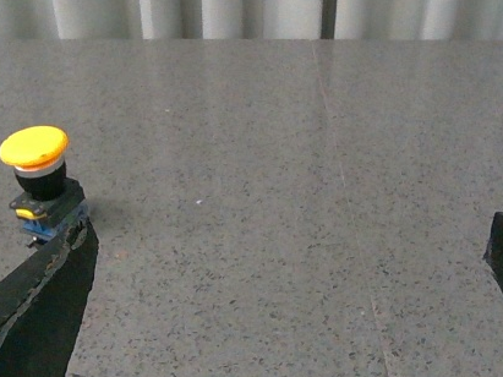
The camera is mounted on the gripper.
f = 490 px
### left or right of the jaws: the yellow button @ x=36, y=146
Left

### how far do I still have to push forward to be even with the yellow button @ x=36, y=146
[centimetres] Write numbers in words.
Seventeen centimetres

